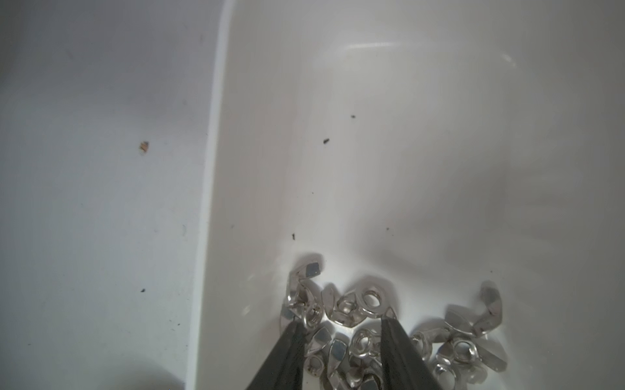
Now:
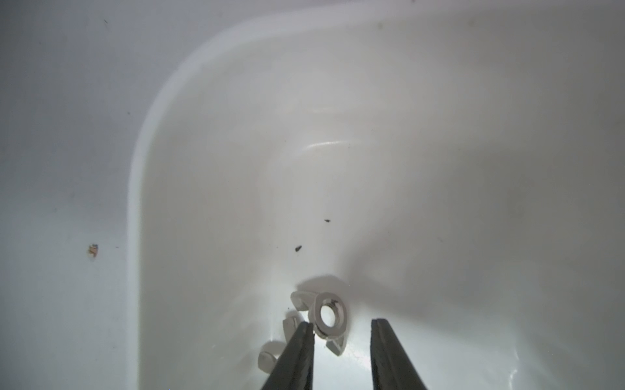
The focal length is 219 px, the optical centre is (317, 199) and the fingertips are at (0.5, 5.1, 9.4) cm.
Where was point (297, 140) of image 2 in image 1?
[339, 39]
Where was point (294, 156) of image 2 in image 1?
[334, 55]
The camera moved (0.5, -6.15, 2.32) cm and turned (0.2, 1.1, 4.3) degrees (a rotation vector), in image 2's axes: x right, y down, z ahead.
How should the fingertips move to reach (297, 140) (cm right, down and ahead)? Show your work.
Match in image 1: (339, 39)
Lens distortion: small, but non-square pixels can throw off triangulation
Depth by eye ≈ 11.3 cm
Right of the camera ≈ -1.1 cm
Down from the camera ≈ -2.9 cm
From the fingertips = (right, down, depth) - fingertips = (-1.1, -2.9, 11.3) - (0.5, 5.1, 9.4) = (-1.6, -8.0, 1.9) cm
Between the fingers? no
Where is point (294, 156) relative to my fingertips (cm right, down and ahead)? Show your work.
Match in image 1: (334, 55)
Lens distortion: small, but non-square pixels can throw off triangulation
Depth by eye ≈ 11.5 cm
Right of the camera ≈ -1.2 cm
Down from the camera ≈ -2.1 cm
From the fingertips = (right, down, depth) - fingertips = (-1.2, -2.1, 11.5) - (0.5, 5.1, 9.4) = (-1.7, -7.2, 2.1) cm
Between the fingers? no
